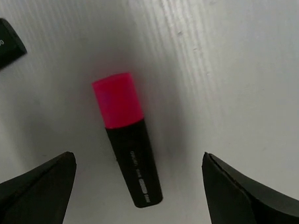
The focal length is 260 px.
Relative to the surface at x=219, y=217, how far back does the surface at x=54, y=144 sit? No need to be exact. 8 cm
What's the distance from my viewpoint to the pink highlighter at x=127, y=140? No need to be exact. 17 cm
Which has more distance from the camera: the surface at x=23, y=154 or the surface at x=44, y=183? The surface at x=23, y=154
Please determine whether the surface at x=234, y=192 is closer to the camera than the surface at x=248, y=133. Yes
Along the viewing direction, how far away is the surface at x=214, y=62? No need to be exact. 18 cm
